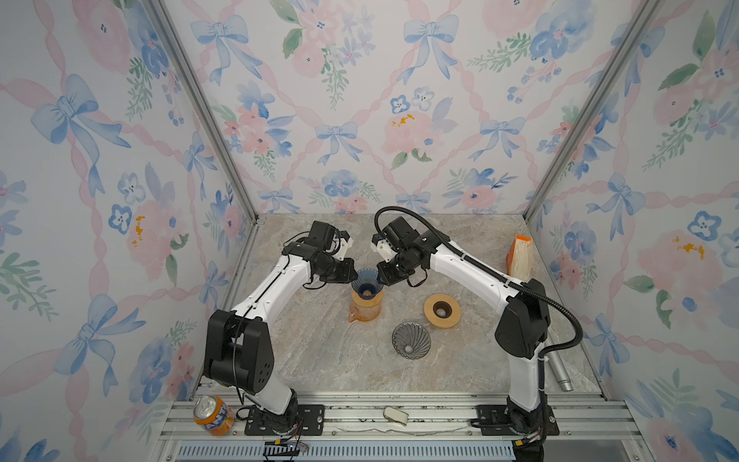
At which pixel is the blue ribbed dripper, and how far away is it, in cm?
(366, 286), 89.8 cm
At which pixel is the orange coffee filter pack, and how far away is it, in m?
(519, 253), 0.980 m
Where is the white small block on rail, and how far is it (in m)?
(397, 415), 0.741 m
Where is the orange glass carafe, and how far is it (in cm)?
(361, 310), 93.8 cm
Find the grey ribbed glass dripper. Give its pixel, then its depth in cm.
(411, 340), 85.7 cm
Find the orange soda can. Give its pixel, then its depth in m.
(211, 412), 0.668 m
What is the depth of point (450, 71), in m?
0.84
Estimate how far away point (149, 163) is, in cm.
68.1
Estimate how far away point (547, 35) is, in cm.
77.2
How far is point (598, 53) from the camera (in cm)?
80.4
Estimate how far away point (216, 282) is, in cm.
98.4
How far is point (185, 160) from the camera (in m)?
0.83
